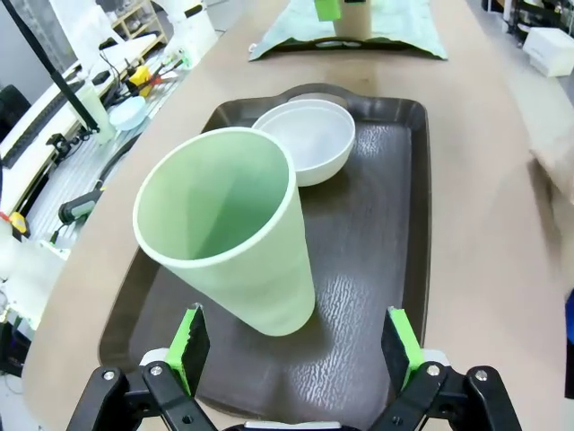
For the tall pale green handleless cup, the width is 10.9 cm.
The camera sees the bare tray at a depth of 31.8 cm.
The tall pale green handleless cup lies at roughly 22.7 cm from the camera.
